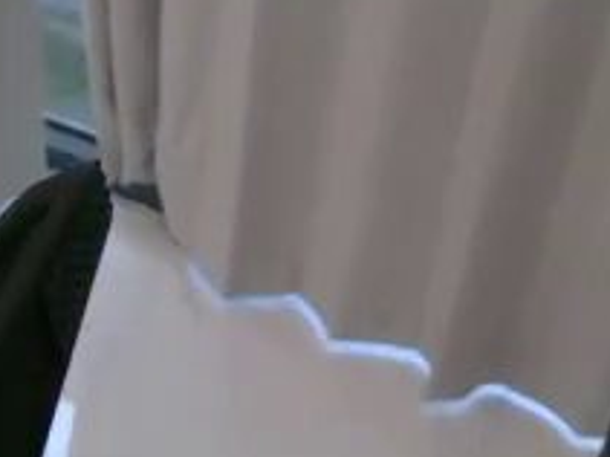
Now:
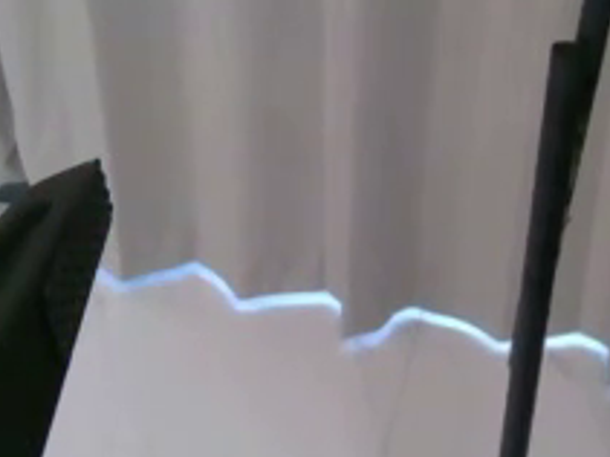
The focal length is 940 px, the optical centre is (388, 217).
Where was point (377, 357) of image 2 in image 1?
[455, 427]
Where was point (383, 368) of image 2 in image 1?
[458, 440]
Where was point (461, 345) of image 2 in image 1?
[541, 433]
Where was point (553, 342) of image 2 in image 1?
out of view
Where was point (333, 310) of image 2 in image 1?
[421, 371]
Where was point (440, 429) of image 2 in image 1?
out of view
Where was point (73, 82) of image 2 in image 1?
[222, 100]
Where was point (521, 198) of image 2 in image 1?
out of view
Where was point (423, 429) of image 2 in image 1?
out of view
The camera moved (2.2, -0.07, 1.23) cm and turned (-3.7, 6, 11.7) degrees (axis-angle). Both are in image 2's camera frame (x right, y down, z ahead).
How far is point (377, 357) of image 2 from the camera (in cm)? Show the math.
In image 1: (455, 427)
Lens distortion: small
Corrected for the turn = (455, 427) rotated by (3.7, -6, -11.7) degrees = (391, 356)
Shift in x = 391 - 377 = 14 px
Pixels from centre = 391 - 388 = 3 px
Depth = (focal length * move right - pixels from centre * move ahead) / shift = (940 * 2.2 - 3 * 1.23) / 14 = (2068 - 3.69) / 14 = 2064.31 / 14 = 147.5 cm
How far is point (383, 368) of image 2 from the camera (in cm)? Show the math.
In image 1: (458, 440)
Lens distortion: small
Corrected for the turn = (458, 440) rotated by (3.7, -6, -11.7) degrees = (397, 368)
Shift in x = 397 - 383 = 14 px
Pixels from centre = 397 - 388 = 9 px
Depth = (focal length * move right - pixels from centre * move ahead) / shift = (940 * 2.2 - 9 * 1.23) / 14 = (2068 - 11.07) / 14 = 2056.93 / 14 = 146.9 cm
